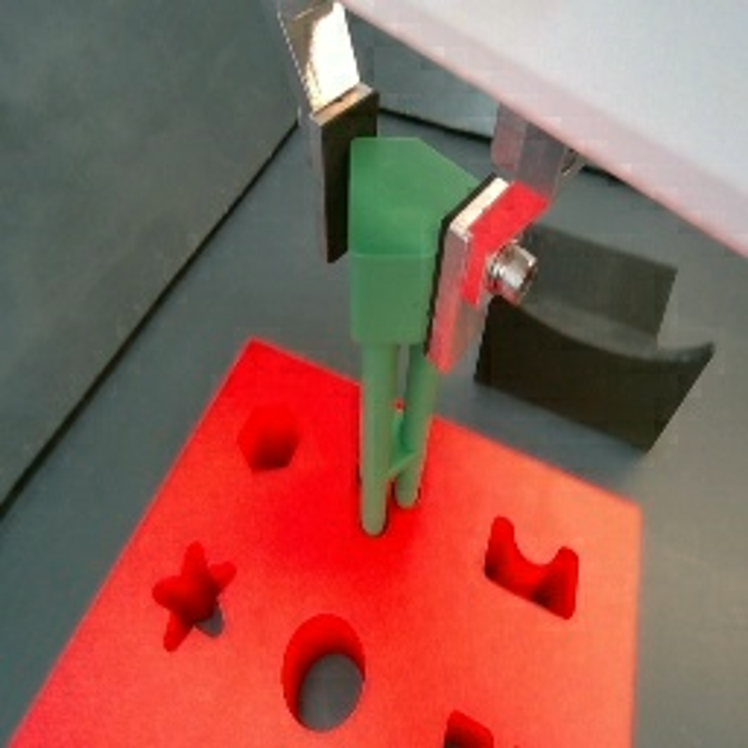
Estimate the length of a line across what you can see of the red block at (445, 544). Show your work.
Actual size ≈ 24.4 cm
Opposite edges: (130, 544), (638, 544)
Size in the image = 638 - 130 = 508 px
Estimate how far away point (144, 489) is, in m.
0.290
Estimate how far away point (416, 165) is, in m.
0.128
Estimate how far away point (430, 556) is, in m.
0.215
